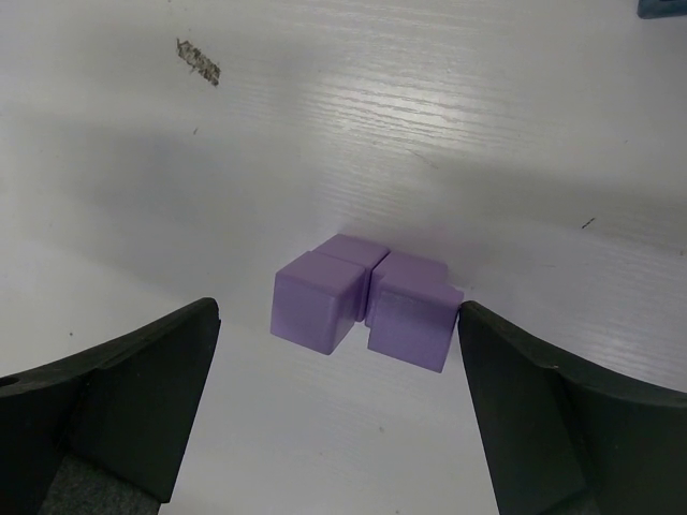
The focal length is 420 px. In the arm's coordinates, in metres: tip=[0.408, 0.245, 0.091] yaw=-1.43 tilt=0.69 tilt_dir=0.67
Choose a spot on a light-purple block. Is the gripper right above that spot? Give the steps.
Light-purple block: at (316, 300)
Spot straight below the gripper: (367, 280)
Gap right in the image ≈ -0.014 m
Gap up in the image ≈ -0.004 m
Image right, in the arm's axes = (cos(yaw), sin(yaw)) = (cos(-1.43), sin(-1.43)) = (0.140, -0.990)
Image up, in the arm's axes = (-sin(yaw), cos(yaw)) = (0.990, 0.140)
Move = gap right × image right + gap up × image up = -0.014 × (0.140, -0.990) + (-0.004) × (0.990, 0.140) = (-0.006, 0.013) m
Goal = tip + move = (0.408, 0.245) + (-0.006, 0.013) = (0.402, 0.258) m
Distance to move = √((-0.006)² + 0.013²) = 0.014 m
Lined up (within 0.02 m)? 0.014 < 0.02, so yes
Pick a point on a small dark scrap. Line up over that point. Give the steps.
Small dark scrap: at (196, 59)
Spot straight below the gripper: (367, 280)
Gap right in the image ≈ -0.110 m
Gap up in the image ≈ 0.095 m
Image right, in the arm's axes = (cos(yaw), sin(yaw)) = (cos(-1.43), sin(-1.43)) = (0.140, -0.990)
Image up, in the arm's axes = (-sin(yaw), cos(yaw)) = (0.990, 0.140)
Move = gap right × image right + gap up × image up = -0.110 × (0.140, -0.990) + 0.095 × (0.990, 0.140) = (0.079, 0.122) m
Goal = tip + move = (0.408, 0.245) + (0.079, 0.122) = (0.487, 0.367) m
Distance to move = √(0.079² + 0.122²) = 0.145 m
Lined up before the move (within 0.02 m)? 0.145 ≥ 0.02, so no
